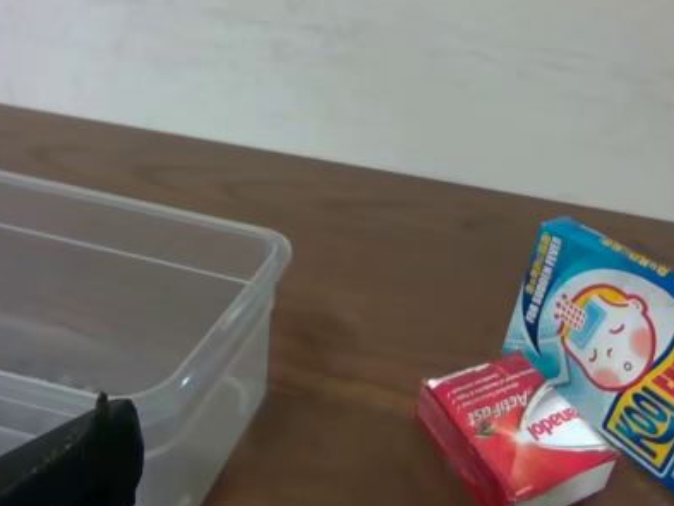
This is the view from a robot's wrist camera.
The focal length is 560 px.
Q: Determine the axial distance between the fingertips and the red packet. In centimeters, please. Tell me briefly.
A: Something like 12.9 centimeters.
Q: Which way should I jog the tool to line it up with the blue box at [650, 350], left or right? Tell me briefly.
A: I'd say right.
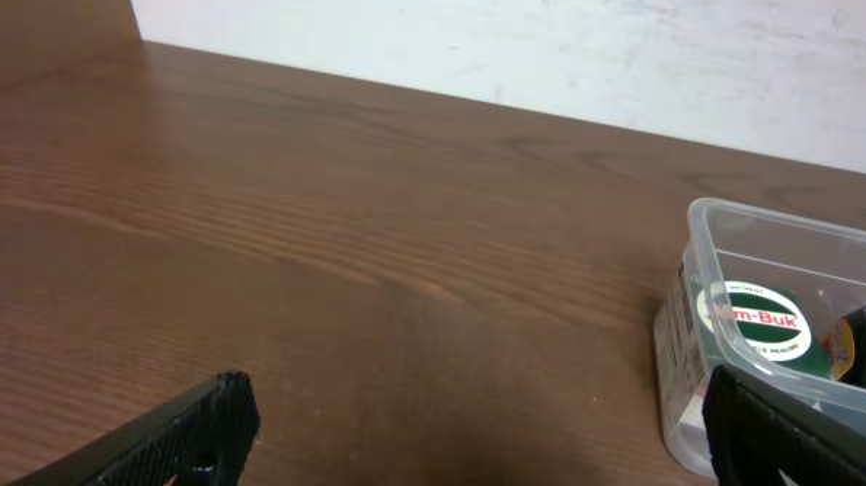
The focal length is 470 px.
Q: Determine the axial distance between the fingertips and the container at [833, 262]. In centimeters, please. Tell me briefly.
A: Something like 18.0 centimeters.
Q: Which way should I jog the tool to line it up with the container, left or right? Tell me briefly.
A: I'd say right.
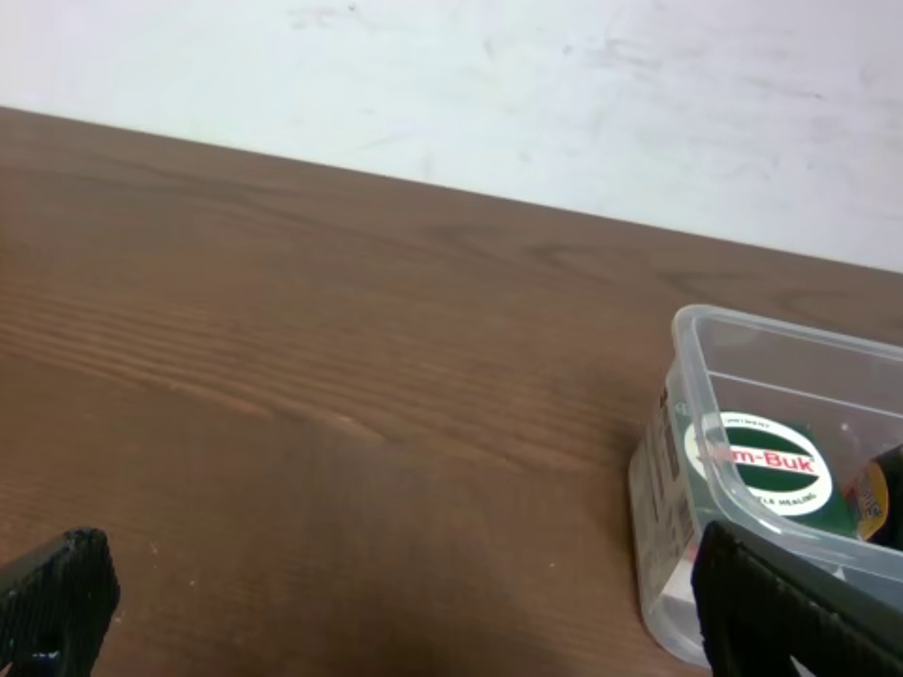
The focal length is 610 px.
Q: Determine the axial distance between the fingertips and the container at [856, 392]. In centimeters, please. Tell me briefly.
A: Something like 18.1 centimeters.
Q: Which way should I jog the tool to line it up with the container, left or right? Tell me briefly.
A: I'd say right.
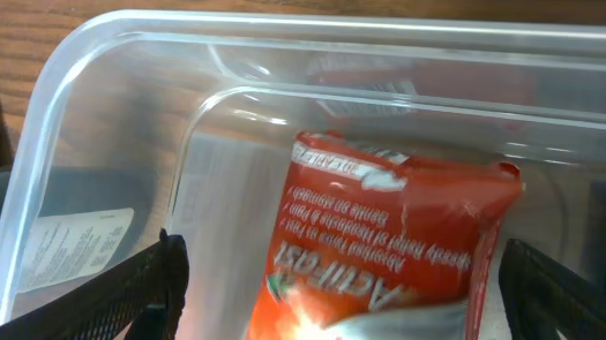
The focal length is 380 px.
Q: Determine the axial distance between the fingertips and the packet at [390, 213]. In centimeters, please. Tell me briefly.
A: Something like 0.8 centimeters.
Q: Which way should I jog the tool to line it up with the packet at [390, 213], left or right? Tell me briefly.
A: I'd say right.
